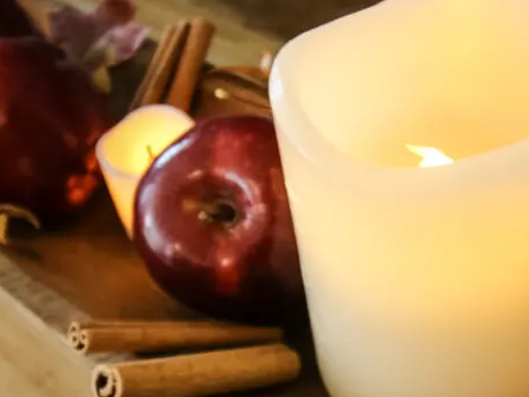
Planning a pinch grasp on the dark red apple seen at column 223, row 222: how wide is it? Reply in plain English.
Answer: About 6.2 centimeters, judging by the image.
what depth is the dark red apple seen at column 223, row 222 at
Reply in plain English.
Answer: Close to 39.7 centimeters.
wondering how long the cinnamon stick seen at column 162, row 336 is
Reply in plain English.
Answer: I'd say 6.6 centimeters.
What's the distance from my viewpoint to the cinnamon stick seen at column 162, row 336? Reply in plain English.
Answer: The cinnamon stick seen at column 162, row 336 sits about 39.3 centimeters away.
